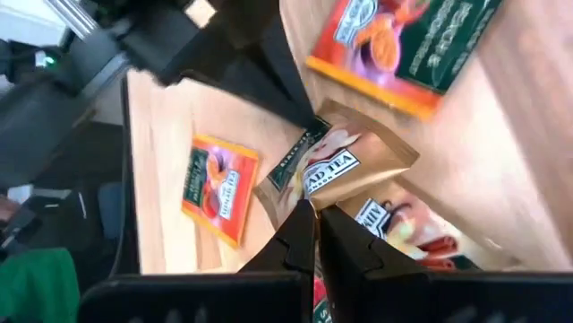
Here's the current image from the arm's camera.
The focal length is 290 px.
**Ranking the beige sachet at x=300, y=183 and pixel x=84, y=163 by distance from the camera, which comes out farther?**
Probably pixel x=84, y=163.

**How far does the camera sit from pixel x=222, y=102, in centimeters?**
Roughly 21.4 centimeters.

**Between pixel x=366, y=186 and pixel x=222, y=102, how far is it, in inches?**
Just about 5.6 inches.

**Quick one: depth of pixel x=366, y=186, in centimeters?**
10.8 centimeters or so.

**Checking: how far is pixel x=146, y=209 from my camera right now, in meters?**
About 0.285 meters.

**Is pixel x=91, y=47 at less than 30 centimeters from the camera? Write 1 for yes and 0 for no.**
1

